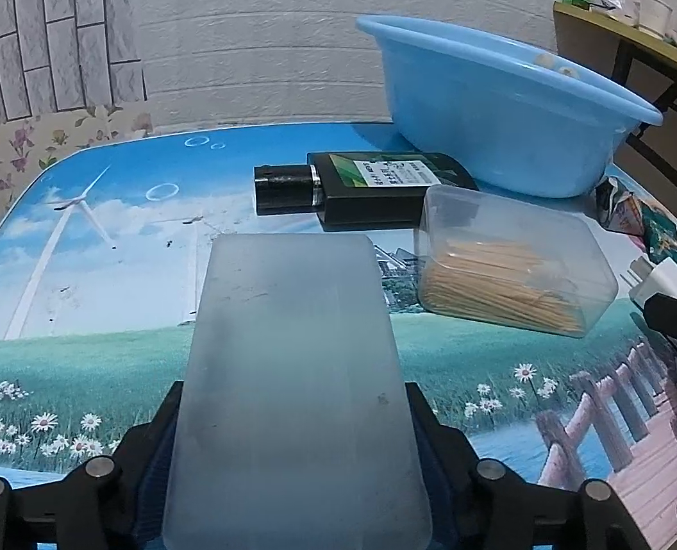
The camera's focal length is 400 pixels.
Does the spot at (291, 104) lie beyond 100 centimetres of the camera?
No
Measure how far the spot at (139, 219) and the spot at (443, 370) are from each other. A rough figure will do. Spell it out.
Eighteen centimetres
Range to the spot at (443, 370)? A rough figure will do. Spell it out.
Fourteen centimetres
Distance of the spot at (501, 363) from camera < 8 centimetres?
No
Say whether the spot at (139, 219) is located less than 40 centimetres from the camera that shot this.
Yes
